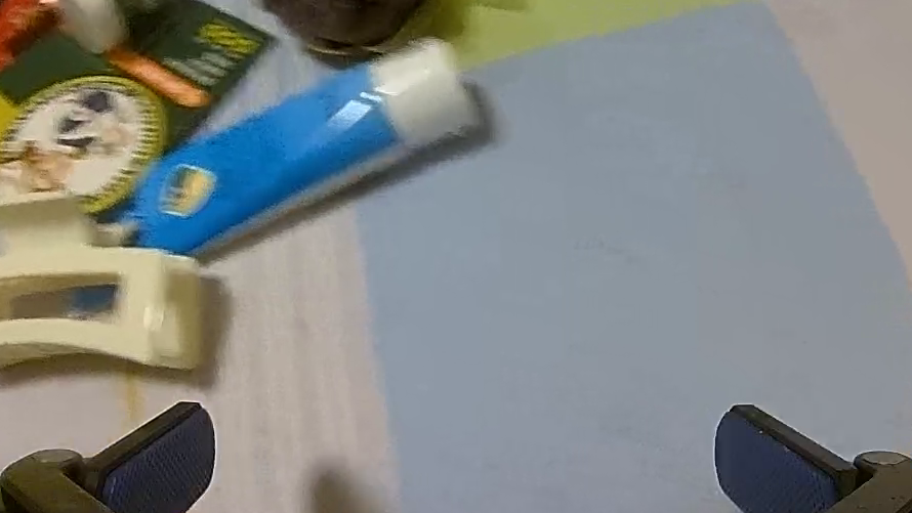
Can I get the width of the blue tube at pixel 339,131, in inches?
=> 1.2 in
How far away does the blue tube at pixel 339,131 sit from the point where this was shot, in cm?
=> 21.8 cm
